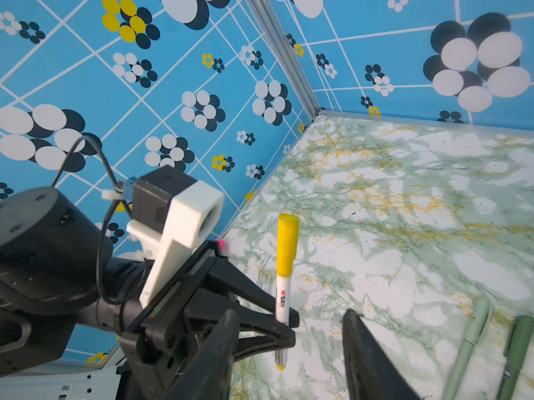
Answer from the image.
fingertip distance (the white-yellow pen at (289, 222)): 5.1 centimeters
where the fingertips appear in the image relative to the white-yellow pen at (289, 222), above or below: below
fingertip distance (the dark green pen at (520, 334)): 33.8 centimeters
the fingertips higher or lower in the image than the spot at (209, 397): higher
